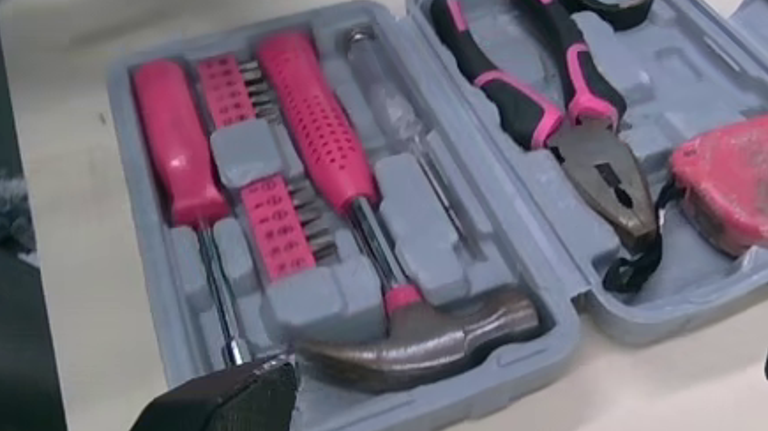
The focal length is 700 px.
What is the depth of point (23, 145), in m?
0.288
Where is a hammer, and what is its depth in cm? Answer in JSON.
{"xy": [431, 345], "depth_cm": 21.3}
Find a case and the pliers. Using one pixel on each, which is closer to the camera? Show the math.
Case: at (694, 71), depth: about 29.3 cm
Pliers: at (595, 159), depth: about 26.0 cm
Depths: 26.0 < 29.3
Answer: pliers
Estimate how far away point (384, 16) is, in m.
0.306
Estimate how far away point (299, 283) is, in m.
0.225
